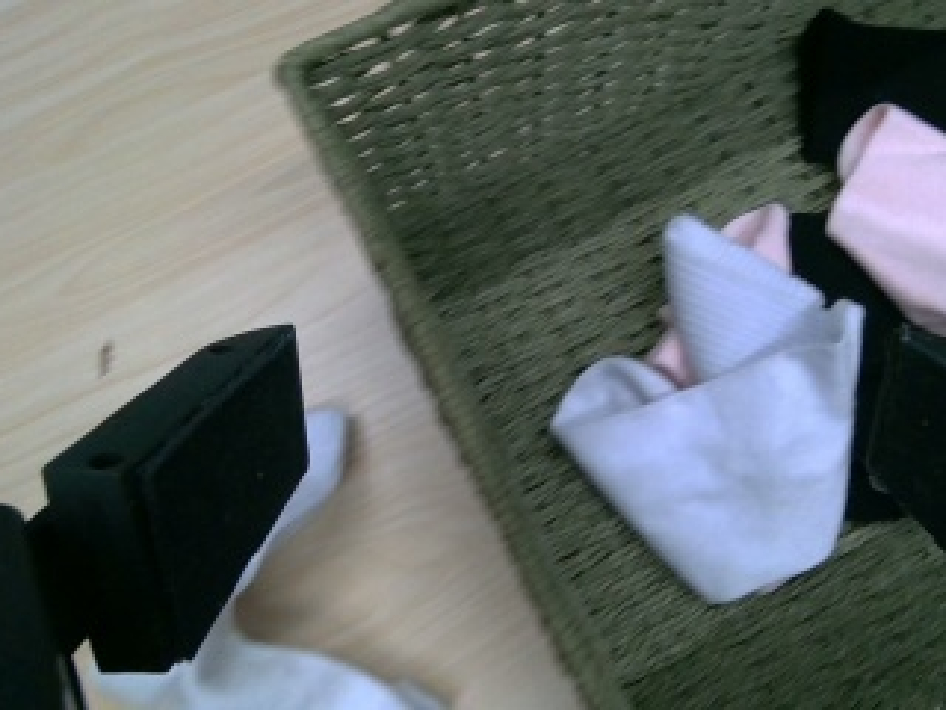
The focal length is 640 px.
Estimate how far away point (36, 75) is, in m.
0.315
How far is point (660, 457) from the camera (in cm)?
23.8
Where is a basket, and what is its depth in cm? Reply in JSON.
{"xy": [527, 125], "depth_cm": 26.2}
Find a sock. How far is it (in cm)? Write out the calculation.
Position in the image: (710, 457)
Edges: (653, 546), (810, 289)
Apparent span = sqrt((810 - 653)^2 + (546 - 289)^2) = 301 px
True span ≈ 11.4 cm
Depth = focal length * true span / apparent span = 640 * 11.4 / 301 = 24.2 cm
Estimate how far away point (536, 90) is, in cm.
24.5
